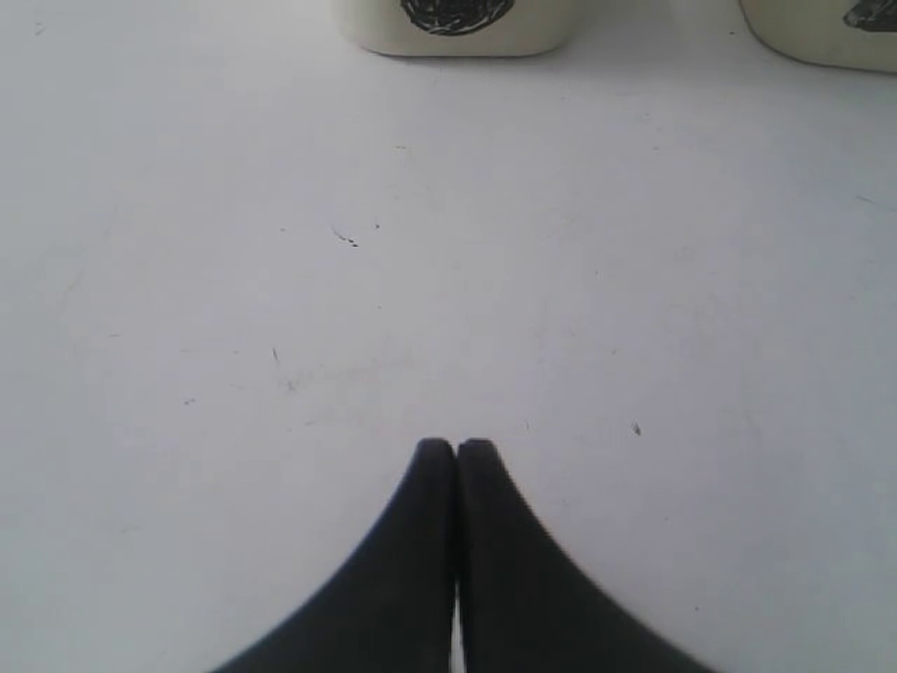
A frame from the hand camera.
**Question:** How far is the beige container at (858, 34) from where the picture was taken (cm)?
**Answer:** 42.6 centimetres

